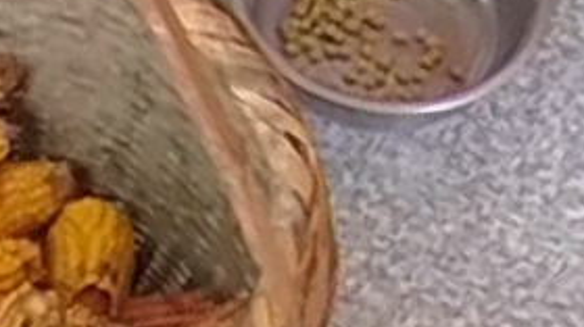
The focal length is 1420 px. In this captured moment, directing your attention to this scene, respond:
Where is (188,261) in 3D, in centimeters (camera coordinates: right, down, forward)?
(-6.6, 6.2, 90.8)

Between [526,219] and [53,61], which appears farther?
[526,219]

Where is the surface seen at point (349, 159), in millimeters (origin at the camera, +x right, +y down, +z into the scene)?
(41, -3, 1014)

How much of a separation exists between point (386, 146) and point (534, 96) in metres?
0.12

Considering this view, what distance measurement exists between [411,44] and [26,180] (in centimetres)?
33.3

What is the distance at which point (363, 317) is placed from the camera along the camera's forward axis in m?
0.96

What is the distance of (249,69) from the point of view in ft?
2.23

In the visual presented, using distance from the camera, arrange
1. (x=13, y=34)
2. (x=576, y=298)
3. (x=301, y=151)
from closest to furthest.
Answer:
(x=301, y=151) < (x=13, y=34) < (x=576, y=298)

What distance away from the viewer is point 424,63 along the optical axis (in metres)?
1.06

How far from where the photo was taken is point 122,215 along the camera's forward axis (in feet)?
2.91

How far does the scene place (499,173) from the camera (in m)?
1.02

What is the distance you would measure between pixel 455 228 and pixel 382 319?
90 mm

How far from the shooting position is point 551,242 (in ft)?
3.28

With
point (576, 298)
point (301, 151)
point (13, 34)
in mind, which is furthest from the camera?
point (576, 298)

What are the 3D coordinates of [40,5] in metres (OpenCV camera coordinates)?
(-0.147, -0.093, 0.827)

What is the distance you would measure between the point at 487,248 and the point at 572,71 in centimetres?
17.1

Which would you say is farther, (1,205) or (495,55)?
(495,55)

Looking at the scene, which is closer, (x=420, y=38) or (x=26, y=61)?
(x=26, y=61)

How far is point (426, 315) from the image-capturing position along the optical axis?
96.4cm

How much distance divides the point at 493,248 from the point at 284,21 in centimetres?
23.3

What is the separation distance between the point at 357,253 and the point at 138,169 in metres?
0.18

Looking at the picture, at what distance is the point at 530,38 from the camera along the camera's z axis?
105.3 cm

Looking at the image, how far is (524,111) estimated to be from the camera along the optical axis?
1.05 metres
